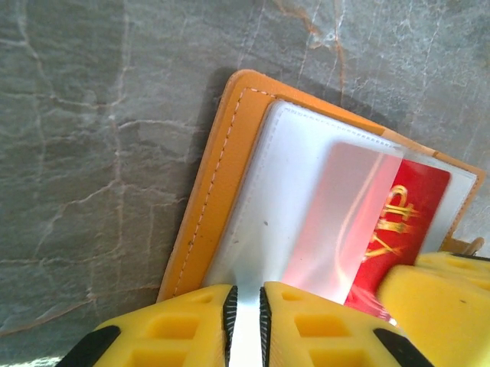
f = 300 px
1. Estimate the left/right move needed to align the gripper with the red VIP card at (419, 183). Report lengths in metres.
right: 0.060 m
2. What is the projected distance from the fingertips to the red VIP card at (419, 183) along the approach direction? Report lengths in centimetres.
2.6 cm
